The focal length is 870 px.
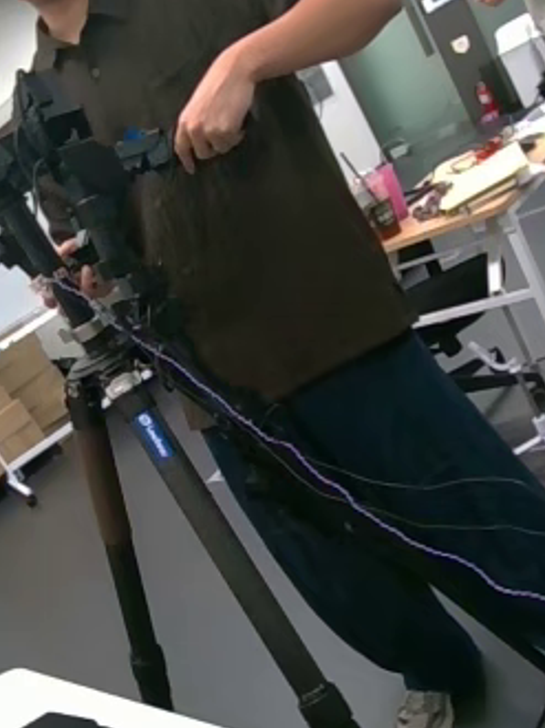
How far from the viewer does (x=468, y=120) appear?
5.03m

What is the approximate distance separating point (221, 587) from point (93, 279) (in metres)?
1.84

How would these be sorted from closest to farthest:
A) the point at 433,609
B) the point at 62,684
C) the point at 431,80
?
the point at 62,684 < the point at 433,609 < the point at 431,80

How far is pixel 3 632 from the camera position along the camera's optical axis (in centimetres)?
309.7

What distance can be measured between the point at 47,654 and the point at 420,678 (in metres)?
1.53

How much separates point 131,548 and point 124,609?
0.09 m

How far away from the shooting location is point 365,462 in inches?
48.76

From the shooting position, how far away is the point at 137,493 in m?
3.82

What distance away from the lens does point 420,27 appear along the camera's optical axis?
4.97 metres

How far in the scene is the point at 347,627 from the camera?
1.61 metres

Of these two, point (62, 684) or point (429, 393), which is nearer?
point (62, 684)

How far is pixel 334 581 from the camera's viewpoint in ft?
5.09

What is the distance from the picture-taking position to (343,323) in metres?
1.17

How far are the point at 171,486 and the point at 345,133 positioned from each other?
4.66m

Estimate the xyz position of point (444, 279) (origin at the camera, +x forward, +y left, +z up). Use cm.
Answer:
(217.2, -42.3, 20.7)

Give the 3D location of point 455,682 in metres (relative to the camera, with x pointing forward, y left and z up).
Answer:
(1.671, -0.356, -0.621)

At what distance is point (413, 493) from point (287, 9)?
66.7 centimetres

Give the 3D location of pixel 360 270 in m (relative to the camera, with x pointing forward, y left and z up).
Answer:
(1.185, -0.118, 0.125)

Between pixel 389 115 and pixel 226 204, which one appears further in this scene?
pixel 389 115

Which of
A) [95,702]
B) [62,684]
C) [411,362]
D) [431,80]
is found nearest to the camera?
[95,702]

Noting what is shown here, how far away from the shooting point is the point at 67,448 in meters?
4.92

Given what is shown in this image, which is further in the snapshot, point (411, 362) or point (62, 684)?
point (411, 362)

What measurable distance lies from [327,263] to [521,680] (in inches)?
38.77
